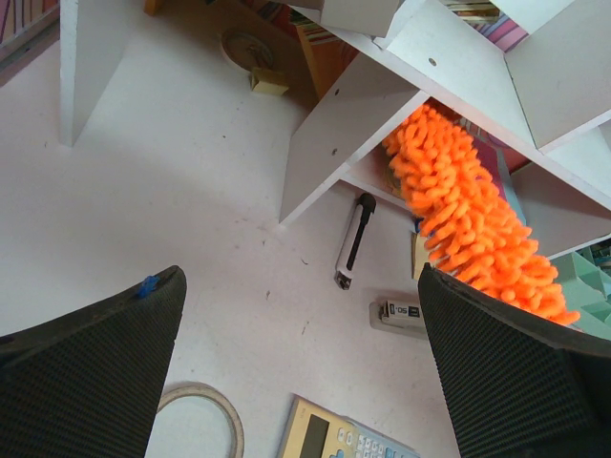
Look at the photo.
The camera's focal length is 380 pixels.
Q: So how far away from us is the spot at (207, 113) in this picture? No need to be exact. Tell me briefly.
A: Measured from the camera, the spot at (207, 113) is 48 centimeters away.
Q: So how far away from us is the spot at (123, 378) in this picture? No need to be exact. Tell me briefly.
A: Measured from the camera, the spot at (123, 378) is 10 centimeters away.
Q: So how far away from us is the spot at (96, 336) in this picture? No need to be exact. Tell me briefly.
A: Measured from the camera, the spot at (96, 336) is 9 centimeters away.
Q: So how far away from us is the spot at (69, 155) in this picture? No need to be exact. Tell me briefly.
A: Measured from the camera, the spot at (69, 155) is 37 centimeters away.
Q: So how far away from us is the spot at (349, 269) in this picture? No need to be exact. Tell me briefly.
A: Measured from the camera, the spot at (349, 269) is 48 centimeters away.
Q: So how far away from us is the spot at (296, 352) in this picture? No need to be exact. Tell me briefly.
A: Measured from the camera, the spot at (296, 352) is 40 centimeters away.
